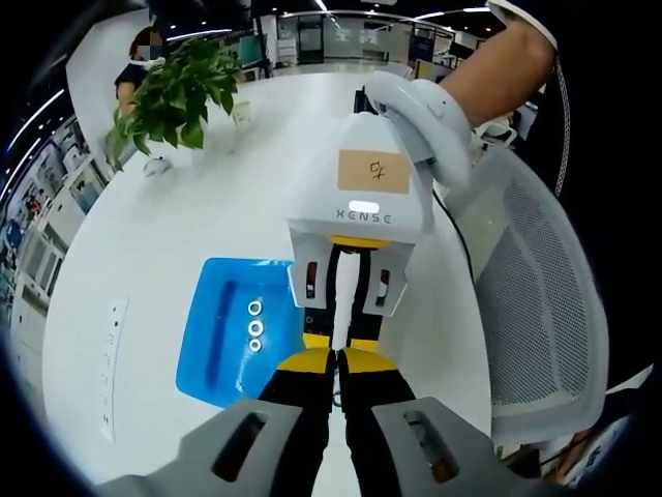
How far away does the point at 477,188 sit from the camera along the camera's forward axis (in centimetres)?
31.7

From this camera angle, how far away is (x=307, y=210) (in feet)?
0.265

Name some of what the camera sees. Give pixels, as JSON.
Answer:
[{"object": "white mesh chair", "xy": [538, 290]}]

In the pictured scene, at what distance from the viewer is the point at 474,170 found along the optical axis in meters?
0.307

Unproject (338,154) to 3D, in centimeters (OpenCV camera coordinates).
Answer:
(0.1, -3.6, 7.8)

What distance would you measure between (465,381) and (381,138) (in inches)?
11.08

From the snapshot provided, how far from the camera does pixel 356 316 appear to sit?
15.6 centimetres

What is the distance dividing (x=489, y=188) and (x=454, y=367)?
29.0cm

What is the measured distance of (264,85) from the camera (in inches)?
39.77

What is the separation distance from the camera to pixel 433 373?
8.32 inches

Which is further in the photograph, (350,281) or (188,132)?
(188,132)

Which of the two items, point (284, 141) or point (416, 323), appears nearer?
point (416, 323)

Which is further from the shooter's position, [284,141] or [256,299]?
[284,141]

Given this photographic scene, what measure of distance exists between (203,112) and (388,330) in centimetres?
56.8

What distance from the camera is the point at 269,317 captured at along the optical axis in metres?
0.252

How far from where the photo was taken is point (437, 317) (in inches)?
9.95

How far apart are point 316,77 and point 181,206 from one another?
4.122 ft

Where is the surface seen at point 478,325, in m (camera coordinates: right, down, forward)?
(0.197, 0.105, 0.241)
